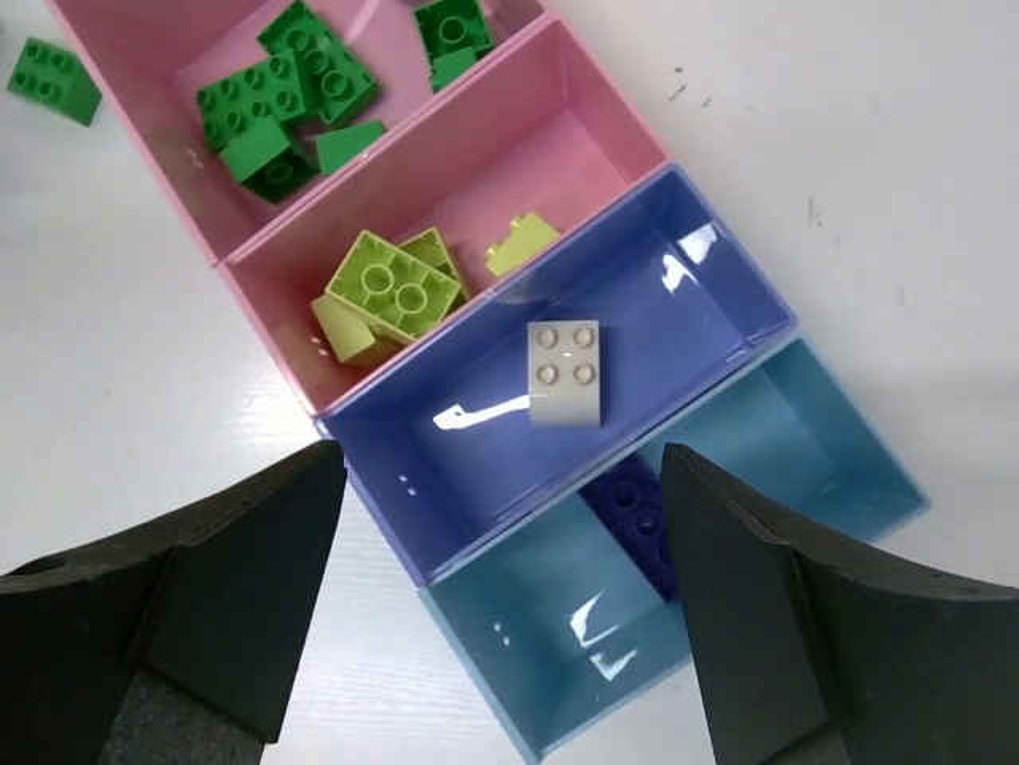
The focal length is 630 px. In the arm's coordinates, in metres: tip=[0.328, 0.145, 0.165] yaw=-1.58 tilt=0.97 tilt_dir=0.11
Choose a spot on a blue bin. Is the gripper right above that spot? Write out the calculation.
Blue bin: pixel (451, 461)
Spot straight below the gripper: (564, 447)
Error right in the picture ~ -0.054 m
Error up in the picture ~ -0.007 m
Picture right, in the arm's axes = (cos(yaw), sin(yaw)) = (cos(-1.58), sin(-1.58)) = (-0.009, -1.000)
Picture up, in the arm's axes = (-sin(yaw), cos(yaw)) = (1.000, -0.009)
Move = error right * picture right + error up * picture up = -0.054 * (-0.009, -1.000) + (-0.007) * (1.000, -0.009) = (-0.007, 0.054) m
New position = tip + move = (0.328, 0.145) + (-0.007, 0.054) = (0.321, 0.199) m
Length of the move = sqrt((-0.007)**2 + 0.054**2) = 0.054 m
Lined up (within 0.02 m)? 0.054 >= 0.02, so no
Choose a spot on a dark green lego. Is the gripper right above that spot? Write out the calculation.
Dark green lego: pixel (263, 158)
Spot straight below the gripper: (564, 447)
Error right in the picture ~ -0.136 m
Error up in the picture ~ 0.132 m
Picture right, in the arm's axes = (cos(yaw), sin(yaw)) = (cos(-1.58), sin(-1.58)) = (-0.009, -1.000)
Picture up, in the arm's axes = (-sin(yaw), cos(yaw)) = (1.000, -0.009)
Move = error right * picture right + error up * picture up = -0.136 * (-0.009, -1.000) + 0.132 * (1.000, -0.009) = (0.133, 0.135) m
New position = tip + move = (0.328, 0.145) + (0.133, 0.135) = (0.461, 0.280) m
Length of the move = sqrt(0.133**2 + 0.135**2) = 0.190 m
Lined up (within 0.02 m)? 0.190 >= 0.02, so no
